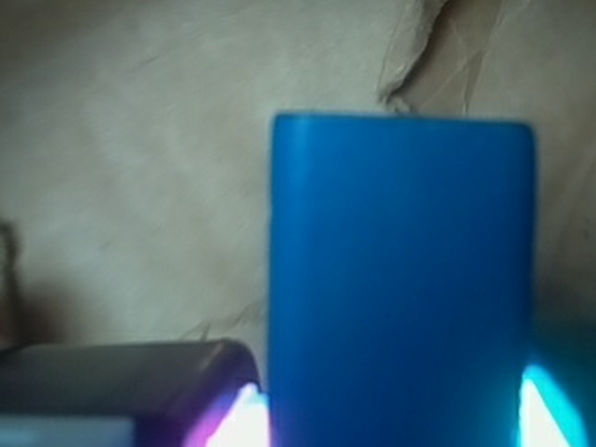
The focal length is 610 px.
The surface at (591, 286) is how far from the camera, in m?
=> around 0.120 meters
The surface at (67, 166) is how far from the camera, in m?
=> around 0.141 meters
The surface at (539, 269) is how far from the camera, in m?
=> around 0.121 meters
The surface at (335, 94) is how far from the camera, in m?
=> around 0.128 meters
